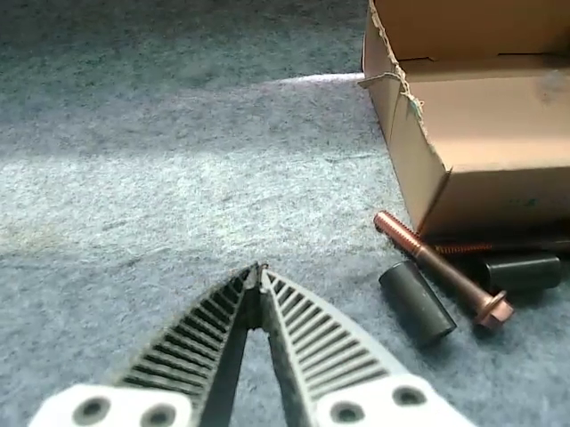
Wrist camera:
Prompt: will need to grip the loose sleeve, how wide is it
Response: Something like 0.018 meters.

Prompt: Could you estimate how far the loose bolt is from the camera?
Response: Approximately 0.185 meters.

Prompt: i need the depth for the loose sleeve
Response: Roughly 0.170 meters.

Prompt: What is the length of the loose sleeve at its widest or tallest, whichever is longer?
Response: close to 0.034 meters

